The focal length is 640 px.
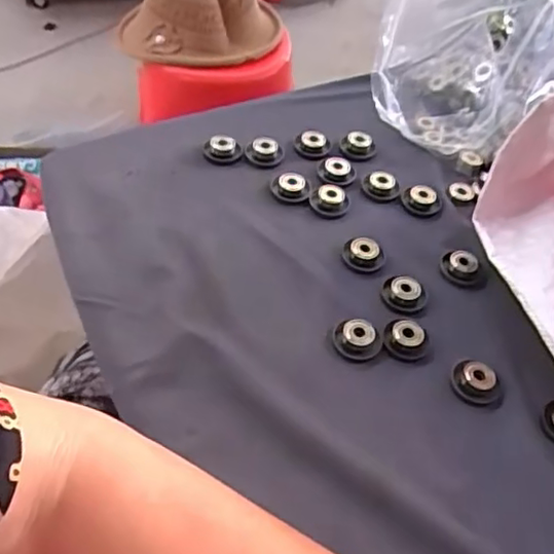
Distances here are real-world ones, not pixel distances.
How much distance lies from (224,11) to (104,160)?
65.6 cm

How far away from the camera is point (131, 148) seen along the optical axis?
1.794 feet

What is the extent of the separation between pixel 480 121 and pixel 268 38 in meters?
0.625

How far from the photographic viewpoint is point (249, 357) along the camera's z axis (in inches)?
16.69

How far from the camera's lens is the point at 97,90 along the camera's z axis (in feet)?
4.464

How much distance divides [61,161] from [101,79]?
0.930m

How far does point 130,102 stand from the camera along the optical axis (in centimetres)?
129.3

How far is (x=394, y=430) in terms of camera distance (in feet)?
1.321

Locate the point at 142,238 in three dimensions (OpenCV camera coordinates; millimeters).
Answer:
(-102, -29, 487)

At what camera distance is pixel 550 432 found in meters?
0.406

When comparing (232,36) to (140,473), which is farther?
(232,36)

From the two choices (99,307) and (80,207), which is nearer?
(99,307)

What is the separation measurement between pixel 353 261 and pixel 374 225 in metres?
0.049

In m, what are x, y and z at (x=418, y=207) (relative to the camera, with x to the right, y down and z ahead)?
(0.119, -0.059, 0.537)

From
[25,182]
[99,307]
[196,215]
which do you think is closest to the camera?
[99,307]

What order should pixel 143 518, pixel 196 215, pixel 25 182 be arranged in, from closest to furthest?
pixel 143 518 → pixel 196 215 → pixel 25 182

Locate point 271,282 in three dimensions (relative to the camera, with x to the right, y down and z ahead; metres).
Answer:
(-0.004, 0.003, 0.474)

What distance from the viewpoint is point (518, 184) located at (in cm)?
50.8

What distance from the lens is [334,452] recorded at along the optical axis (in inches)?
15.23

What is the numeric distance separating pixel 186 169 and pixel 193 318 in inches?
6.23

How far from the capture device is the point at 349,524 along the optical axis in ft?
1.169

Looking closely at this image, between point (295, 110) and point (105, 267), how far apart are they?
268 mm

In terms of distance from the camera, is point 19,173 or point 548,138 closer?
point 548,138
